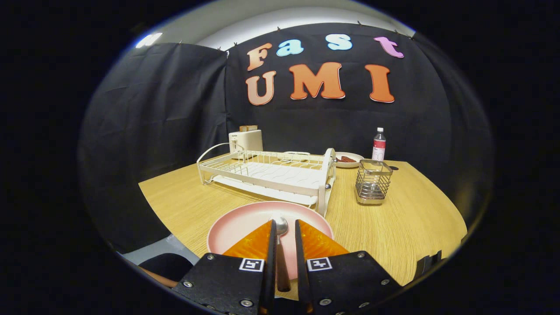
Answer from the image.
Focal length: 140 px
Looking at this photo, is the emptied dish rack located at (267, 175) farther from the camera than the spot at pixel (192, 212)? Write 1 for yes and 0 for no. 1
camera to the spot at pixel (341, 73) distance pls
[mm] Roughly 620 mm.
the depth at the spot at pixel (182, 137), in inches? About 32.2 in from the camera.
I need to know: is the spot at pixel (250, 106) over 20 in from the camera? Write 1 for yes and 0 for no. 1
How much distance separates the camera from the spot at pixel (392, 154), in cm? 63.8 cm, roughly.
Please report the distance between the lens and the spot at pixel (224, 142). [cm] Close to 106.4 cm.
